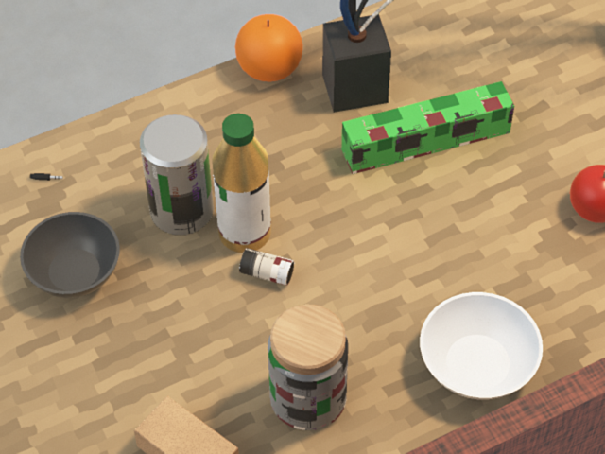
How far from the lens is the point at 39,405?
4.739 ft

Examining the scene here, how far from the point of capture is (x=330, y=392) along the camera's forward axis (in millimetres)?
1373

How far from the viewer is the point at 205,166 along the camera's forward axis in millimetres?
1491

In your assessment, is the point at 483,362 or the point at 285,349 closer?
the point at 285,349

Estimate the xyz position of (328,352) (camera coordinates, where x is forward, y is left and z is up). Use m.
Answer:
(1.339, -0.023, -0.111)

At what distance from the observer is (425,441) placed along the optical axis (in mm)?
1420

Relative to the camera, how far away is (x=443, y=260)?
1.537 m

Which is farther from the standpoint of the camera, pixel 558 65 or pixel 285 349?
pixel 558 65

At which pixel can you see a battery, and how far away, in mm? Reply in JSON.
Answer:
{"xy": [267, 267], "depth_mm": 1505}

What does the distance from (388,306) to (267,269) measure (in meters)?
0.126

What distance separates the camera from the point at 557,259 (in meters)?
1.537

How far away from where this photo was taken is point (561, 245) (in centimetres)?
154.7

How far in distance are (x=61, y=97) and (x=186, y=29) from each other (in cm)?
25.3

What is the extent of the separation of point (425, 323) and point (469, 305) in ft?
0.176

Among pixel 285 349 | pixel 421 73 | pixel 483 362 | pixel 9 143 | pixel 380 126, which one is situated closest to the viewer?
pixel 285 349

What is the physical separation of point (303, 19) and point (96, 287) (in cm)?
123.9

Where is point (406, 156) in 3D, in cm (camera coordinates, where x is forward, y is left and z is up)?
(160.5, -11.0, 7.5)

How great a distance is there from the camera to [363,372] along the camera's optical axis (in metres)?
1.463

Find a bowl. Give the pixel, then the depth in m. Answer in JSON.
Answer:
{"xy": [481, 345], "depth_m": 1.475}
